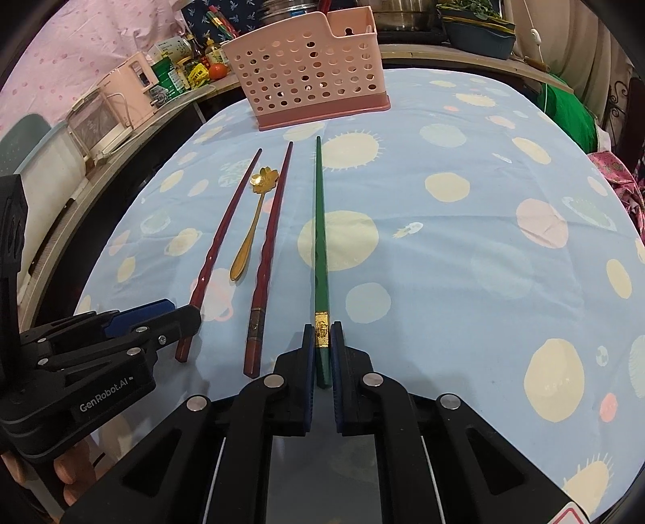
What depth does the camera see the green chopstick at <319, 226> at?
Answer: 7 inches.
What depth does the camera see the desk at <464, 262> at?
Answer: 5 inches.
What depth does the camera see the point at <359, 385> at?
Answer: 3 inches.
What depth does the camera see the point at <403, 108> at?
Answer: 10 inches.
